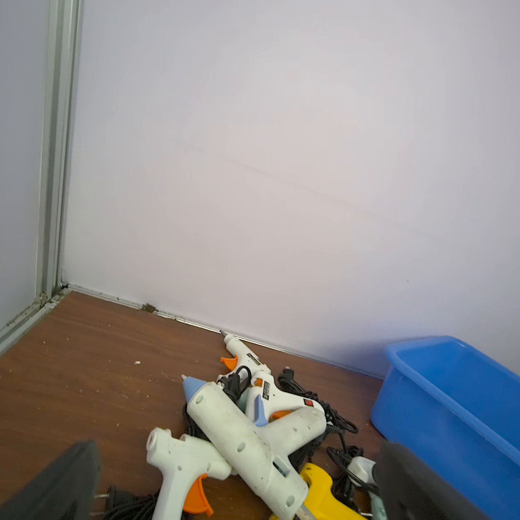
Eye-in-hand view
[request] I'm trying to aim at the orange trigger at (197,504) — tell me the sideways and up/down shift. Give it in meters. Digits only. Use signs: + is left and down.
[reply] (0.030, 0.200)
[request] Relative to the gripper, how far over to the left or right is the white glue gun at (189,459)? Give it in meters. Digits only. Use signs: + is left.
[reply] 0.040
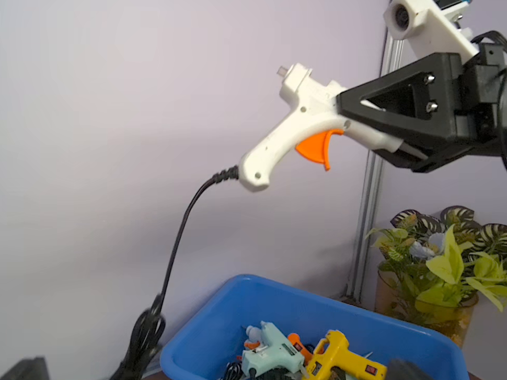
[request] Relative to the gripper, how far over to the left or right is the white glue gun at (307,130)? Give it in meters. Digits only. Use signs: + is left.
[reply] -0.079
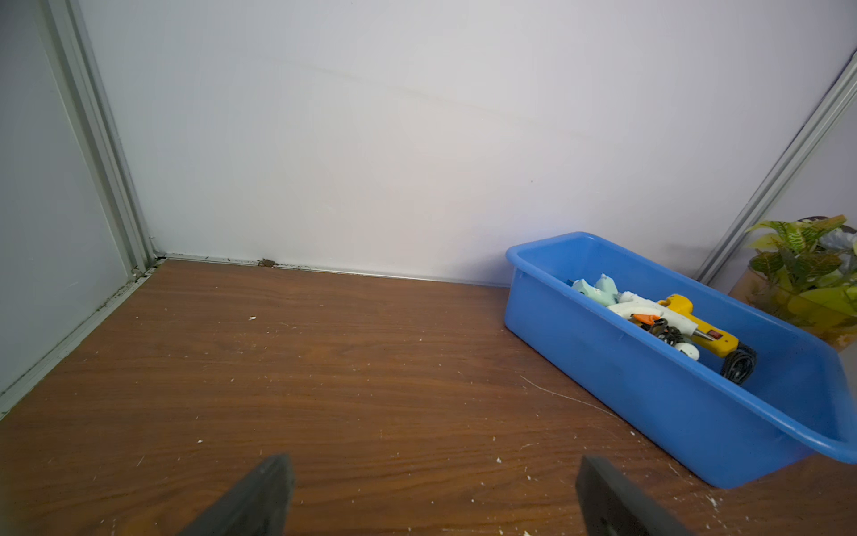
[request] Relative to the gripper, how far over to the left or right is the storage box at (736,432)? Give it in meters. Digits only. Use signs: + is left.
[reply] -0.316
